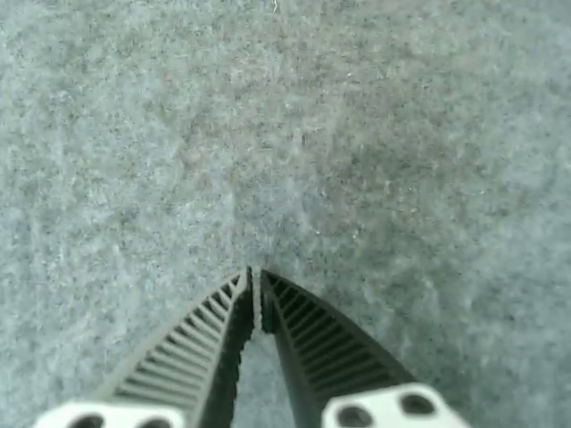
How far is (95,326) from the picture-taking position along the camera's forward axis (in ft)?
0.49

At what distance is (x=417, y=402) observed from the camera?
74 millimetres

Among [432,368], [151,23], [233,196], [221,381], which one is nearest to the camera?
[221,381]

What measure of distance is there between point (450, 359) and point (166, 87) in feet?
0.51

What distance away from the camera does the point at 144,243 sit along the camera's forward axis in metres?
0.16

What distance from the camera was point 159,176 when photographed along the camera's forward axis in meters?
0.16

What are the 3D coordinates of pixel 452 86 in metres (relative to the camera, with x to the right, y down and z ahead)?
(0.070, -0.053, 0.167)

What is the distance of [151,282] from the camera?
153 millimetres

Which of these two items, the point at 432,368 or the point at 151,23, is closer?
the point at 432,368

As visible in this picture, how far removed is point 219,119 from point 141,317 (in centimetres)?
8.5

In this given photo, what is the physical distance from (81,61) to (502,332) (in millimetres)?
203

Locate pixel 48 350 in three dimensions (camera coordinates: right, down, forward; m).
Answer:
(-0.087, 0.050, 0.149)

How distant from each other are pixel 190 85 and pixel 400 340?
13.3cm

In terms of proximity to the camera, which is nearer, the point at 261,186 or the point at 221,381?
the point at 221,381

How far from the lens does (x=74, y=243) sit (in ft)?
0.52

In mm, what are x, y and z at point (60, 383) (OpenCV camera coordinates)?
(-80, 61, 145)

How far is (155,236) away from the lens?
15.7 centimetres

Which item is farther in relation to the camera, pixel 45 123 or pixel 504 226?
pixel 45 123

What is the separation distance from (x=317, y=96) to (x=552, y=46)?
102 mm

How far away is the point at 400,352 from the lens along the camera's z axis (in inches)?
5.58

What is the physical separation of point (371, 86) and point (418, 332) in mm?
99

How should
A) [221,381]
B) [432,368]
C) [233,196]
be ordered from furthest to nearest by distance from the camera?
[233,196]
[432,368]
[221,381]

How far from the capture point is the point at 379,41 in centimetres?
17.5
